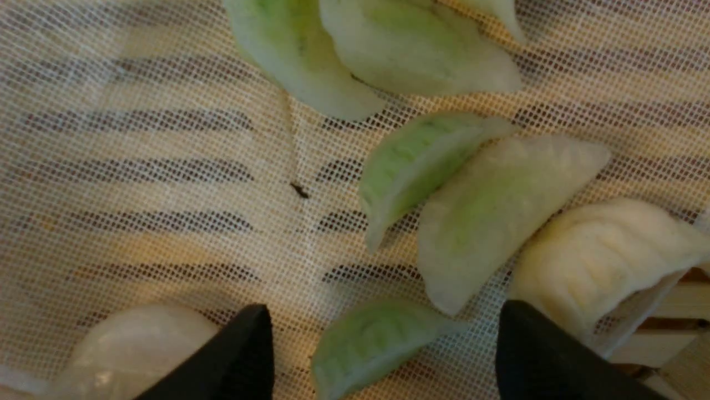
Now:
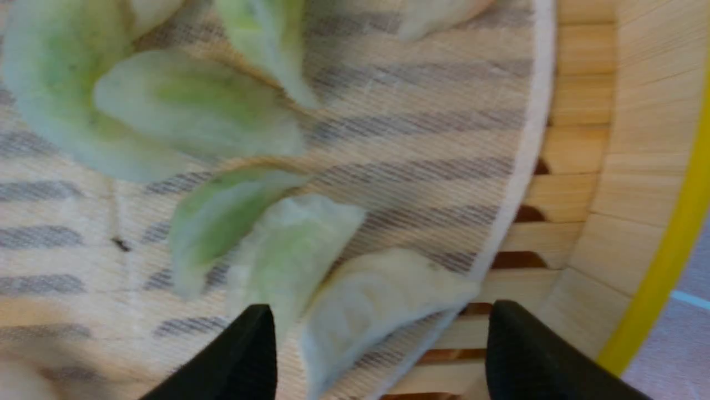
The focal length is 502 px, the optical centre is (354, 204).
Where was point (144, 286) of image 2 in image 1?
[322, 236]
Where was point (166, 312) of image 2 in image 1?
[343, 264]
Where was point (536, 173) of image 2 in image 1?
out of view
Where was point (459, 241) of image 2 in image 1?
[671, 198]
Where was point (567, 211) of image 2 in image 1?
out of view
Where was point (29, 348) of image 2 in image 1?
[194, 298]
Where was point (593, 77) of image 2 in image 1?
out of view
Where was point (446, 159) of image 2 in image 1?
[666, 104]
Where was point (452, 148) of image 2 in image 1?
[674, 92]
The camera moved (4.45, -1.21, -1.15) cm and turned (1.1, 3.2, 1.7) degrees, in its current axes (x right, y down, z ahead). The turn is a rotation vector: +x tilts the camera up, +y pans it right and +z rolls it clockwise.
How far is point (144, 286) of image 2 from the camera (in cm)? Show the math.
Match in image 1: (322, 236)
Lens distortion: small
With the camera's turn undone = (322, 236) rotated by (-1.1, -3.2, -1.7) degrees = (295, 247)
Shift in x = 295 - 144 = 151 px
Pixels from centre = 295 - 354 = -59 px
Depth = (focal length × move right - pixels from centre × move ahead) / shift = (502 × 4.45 - (-59) × (-1.15)) / 151 = (2233.9 - 67.85) / 151 = 2166.05 / 151 = 14.3 cm
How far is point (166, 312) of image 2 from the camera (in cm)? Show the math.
Match in image 1: (343, 264)
Lens distortion: small
With the camera's turn undone = (343, 264) rotated by (-1.1, -3.2, -1.7) degrees = (317, 275)
Shift in x = 317 - 166 = 151 px
Pixels from centre = 317 - 354 = -37 px
Depth = (focal length × move right - pixels from centre × move ahead) / shift = (502 × 4.45 - (-37) × (-1.15)) / 151 = (2233.9 - 42.55) / 151 = 2191.35 / 151 = 14.5 cm
